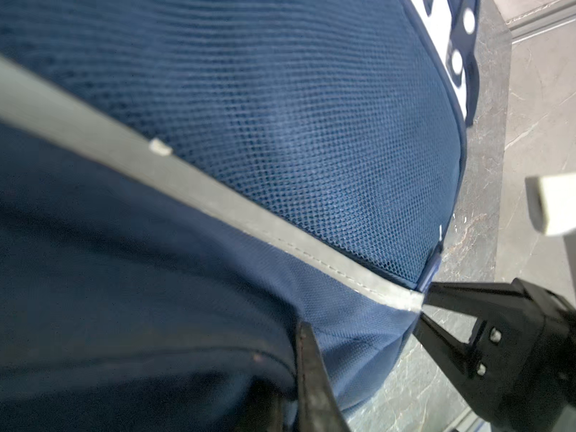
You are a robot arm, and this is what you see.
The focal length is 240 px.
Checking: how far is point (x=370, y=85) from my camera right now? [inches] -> 3.4
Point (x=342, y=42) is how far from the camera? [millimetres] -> 75
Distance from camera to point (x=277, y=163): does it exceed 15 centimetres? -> No
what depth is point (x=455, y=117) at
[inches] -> 5.3
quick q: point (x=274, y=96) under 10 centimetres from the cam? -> Yes
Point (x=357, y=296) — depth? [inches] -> 4.2
